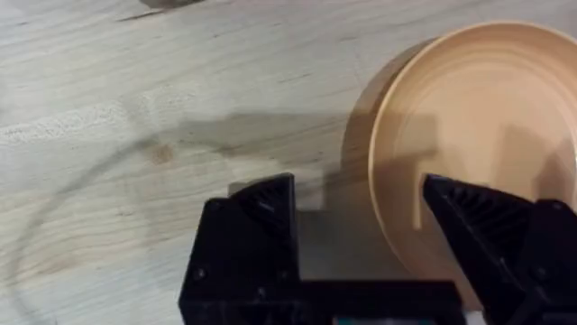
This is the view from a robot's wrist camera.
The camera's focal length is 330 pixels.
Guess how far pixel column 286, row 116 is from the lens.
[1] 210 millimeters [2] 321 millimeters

[1]

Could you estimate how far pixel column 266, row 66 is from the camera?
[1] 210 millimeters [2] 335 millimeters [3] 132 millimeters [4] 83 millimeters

[1]

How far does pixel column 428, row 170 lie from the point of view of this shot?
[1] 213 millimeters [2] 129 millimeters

[1]

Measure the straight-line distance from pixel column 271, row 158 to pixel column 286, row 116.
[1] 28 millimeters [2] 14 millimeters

[1]

